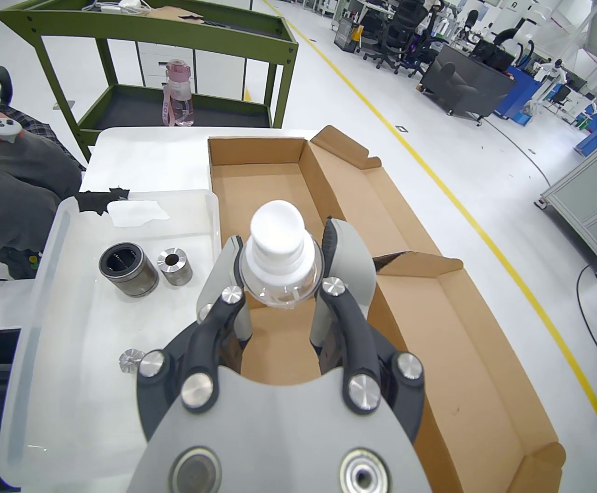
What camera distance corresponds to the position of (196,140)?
535 millimetres

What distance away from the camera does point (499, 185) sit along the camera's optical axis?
2.039m

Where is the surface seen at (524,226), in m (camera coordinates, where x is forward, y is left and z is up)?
(1.743, -1.991, 0.099)

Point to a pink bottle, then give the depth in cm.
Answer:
(177,93), 77.2 cm

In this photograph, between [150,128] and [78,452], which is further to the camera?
[150,128]

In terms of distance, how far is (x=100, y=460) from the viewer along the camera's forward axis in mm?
217

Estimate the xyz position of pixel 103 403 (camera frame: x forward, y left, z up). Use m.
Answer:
(0.246, 0.223, -0.197)

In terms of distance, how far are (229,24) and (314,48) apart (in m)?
3.223

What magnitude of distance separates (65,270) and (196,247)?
169 millimetres

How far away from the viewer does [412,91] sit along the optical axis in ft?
9.887

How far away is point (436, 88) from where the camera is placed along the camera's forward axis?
281.2 cm

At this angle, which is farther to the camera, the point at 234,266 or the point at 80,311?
the point at 80,311

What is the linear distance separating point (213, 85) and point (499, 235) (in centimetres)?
246.6

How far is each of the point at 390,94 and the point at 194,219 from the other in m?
3.264

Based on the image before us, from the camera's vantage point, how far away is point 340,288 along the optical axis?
0.088m

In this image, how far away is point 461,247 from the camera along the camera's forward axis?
4.552ft

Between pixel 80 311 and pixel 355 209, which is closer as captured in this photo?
pixel 80 311

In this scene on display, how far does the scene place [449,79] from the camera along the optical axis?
262.7 cm
